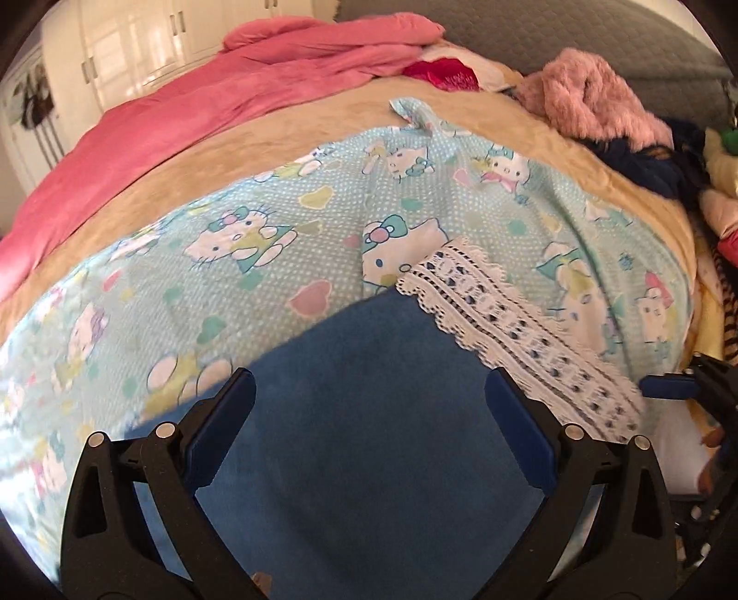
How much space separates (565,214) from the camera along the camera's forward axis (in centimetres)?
25.1

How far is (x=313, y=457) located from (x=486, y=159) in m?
0.394

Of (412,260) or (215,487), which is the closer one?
(215,487)

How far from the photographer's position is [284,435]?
138mm

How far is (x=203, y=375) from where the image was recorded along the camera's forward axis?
17.3cm

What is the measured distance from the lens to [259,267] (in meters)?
0.238

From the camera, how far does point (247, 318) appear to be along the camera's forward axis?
0.205 metres

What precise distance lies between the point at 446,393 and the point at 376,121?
1.544ft

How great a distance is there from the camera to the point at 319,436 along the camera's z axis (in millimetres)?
138

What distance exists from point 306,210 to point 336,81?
2.004 feet

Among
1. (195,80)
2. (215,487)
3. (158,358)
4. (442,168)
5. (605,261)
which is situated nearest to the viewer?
(215,487)

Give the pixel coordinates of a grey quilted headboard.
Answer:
(576, 41)

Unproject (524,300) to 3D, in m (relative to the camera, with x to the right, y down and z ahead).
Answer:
(0.110, 0.004, 0.180)

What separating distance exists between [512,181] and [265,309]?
32.0cm

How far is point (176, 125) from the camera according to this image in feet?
1.421

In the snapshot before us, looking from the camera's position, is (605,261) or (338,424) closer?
(338,424)

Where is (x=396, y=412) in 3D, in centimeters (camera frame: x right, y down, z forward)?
(1.5, 6.4, 14.6)

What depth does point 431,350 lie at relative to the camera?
0.167 m
